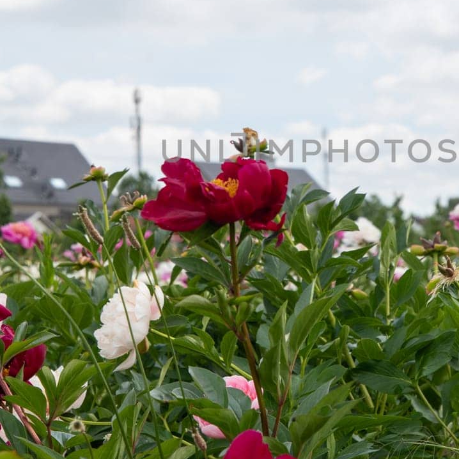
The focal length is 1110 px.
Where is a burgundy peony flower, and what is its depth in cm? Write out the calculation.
Position in the image: (218, 195)
Edges: (143, 207), (286, 190)
Apparent size = sqrt((286 - 143)**2 + (207 - 190)**2) = 144 px
Actual size ~ 13.5 cm
Depth = focal length * actual size / apparent size = 1110 * 13.5 / 144 = 104.1 cm
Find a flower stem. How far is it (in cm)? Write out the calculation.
Position in the image: (243, 330)
Edges: (229, 224), (266, 433)
Apparent size = sqrt((266 - 229)**2 + (433 - 224)**2) = 212 px
Actual size ~ 19.9 cm
Depth = focal length * actual size / apparent size = 1110 * 19.9 / 212 = 104.2 cm
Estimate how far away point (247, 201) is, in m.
1.042
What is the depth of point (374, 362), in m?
1.142
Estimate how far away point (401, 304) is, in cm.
121.1
